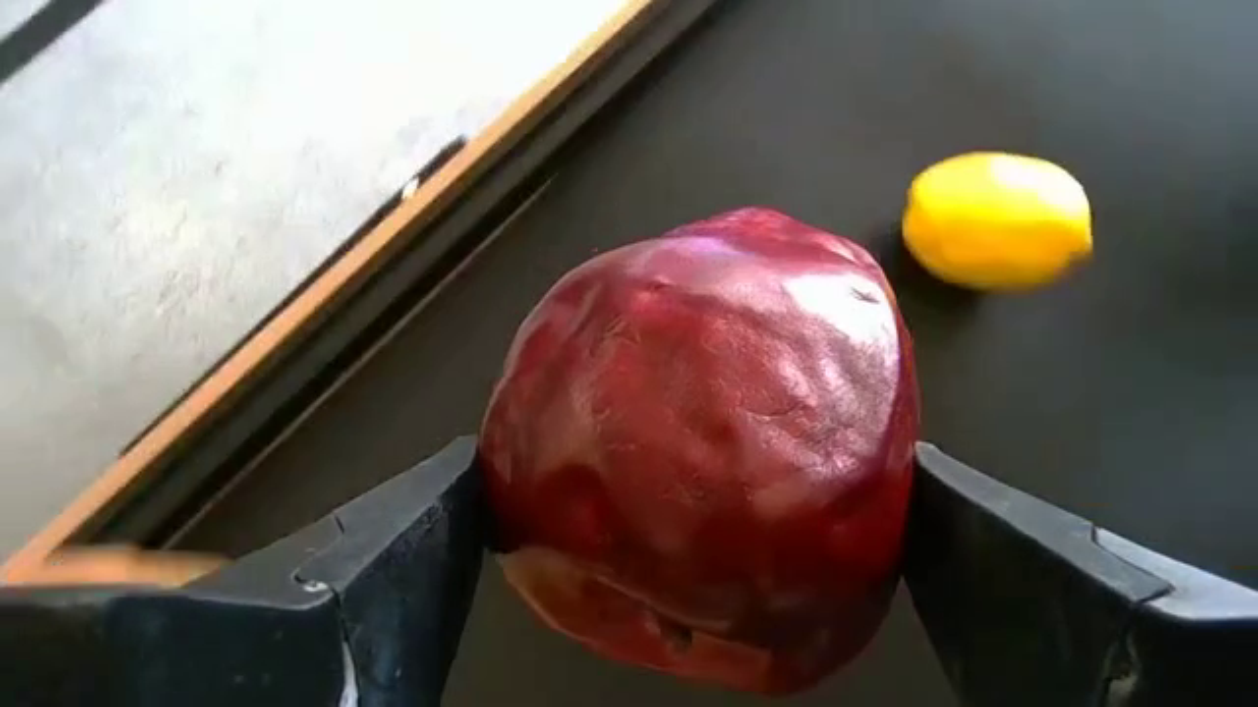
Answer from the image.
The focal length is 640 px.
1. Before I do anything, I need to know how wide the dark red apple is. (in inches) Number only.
2.4
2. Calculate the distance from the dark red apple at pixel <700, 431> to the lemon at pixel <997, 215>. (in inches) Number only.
8.3
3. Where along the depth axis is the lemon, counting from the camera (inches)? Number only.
9.3
